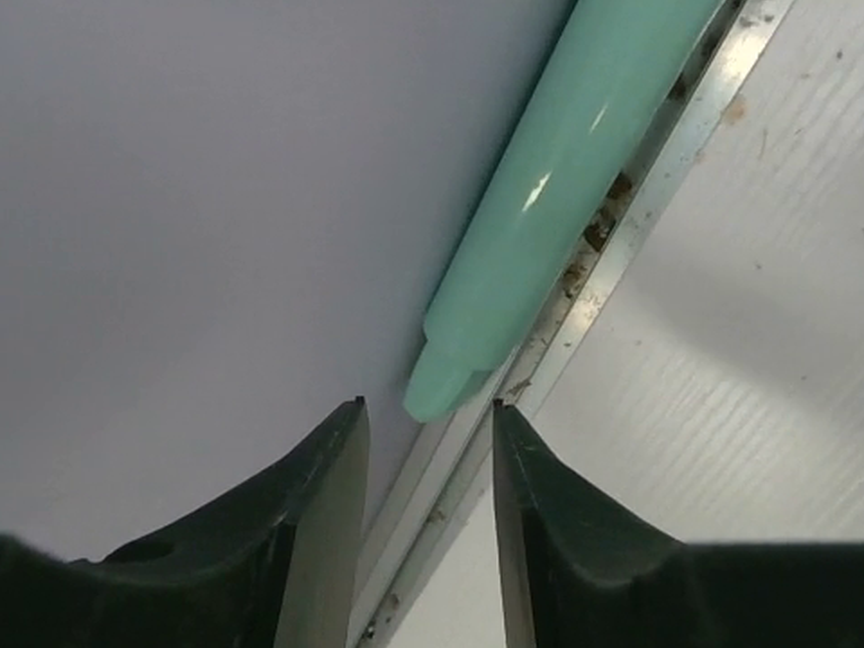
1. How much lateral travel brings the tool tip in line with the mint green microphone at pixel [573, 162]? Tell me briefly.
Roughly 3.9 centimetres right for the mint green microphone at pixel [573, 162].
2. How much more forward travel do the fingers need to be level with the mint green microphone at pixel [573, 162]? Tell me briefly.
Looks like 8.5 centimetres.
